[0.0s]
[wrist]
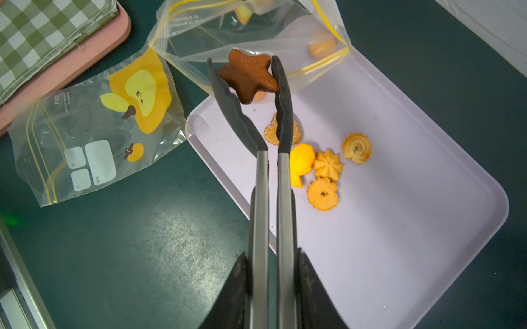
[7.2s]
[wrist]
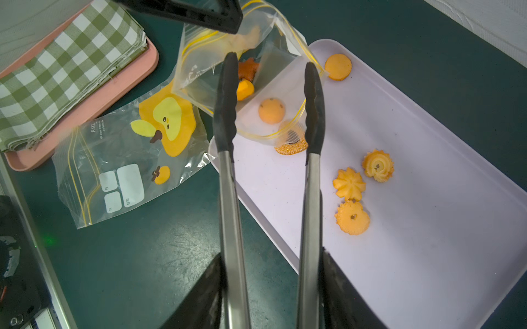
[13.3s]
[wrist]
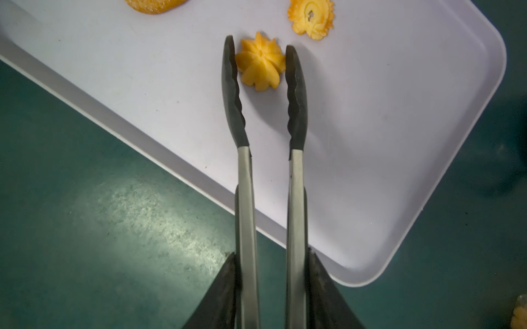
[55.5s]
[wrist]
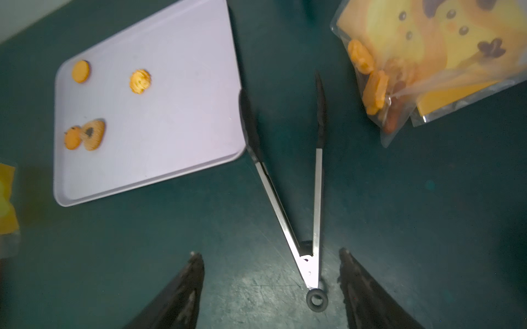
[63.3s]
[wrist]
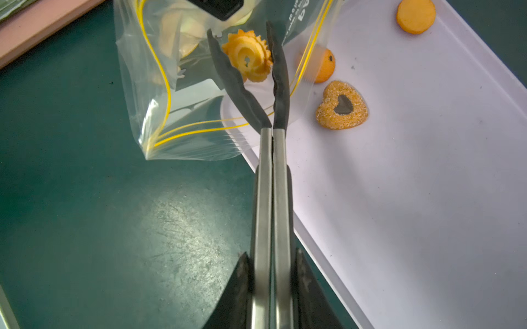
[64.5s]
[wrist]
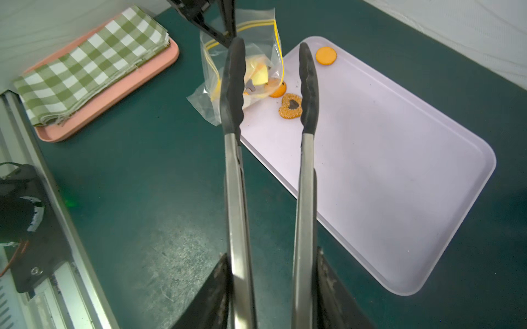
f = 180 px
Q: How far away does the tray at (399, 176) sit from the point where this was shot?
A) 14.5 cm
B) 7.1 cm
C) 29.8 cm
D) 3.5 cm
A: C
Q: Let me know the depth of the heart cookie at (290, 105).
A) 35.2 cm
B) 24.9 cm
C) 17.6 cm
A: A
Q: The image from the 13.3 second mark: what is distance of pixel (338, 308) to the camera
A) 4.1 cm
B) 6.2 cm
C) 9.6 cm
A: B
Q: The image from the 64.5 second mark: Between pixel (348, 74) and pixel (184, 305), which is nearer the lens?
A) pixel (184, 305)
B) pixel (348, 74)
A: A
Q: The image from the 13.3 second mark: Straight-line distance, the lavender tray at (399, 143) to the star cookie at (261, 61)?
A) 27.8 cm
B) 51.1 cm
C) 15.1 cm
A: C
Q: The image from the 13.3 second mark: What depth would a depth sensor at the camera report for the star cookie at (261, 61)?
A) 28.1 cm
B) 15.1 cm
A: B
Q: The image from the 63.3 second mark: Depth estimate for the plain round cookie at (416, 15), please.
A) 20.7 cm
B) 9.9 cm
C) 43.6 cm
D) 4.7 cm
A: A
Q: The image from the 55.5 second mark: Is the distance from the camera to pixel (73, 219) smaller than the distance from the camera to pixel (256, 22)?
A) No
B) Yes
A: A
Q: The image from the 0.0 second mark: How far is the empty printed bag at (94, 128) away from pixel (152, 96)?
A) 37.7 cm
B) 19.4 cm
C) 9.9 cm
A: C
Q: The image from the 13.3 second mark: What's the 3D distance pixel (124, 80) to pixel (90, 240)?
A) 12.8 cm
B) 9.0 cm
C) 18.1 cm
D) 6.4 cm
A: A
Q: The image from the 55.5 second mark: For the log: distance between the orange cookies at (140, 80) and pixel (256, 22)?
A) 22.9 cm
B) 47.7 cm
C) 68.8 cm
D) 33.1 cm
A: A
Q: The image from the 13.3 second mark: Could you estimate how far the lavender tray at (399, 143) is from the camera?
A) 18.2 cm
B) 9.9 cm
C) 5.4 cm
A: A
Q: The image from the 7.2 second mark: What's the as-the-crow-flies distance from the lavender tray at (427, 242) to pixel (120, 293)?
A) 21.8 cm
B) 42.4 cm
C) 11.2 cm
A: B
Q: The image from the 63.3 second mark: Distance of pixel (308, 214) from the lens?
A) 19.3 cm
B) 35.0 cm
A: A
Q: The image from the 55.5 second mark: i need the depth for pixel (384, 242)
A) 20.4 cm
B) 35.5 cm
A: A
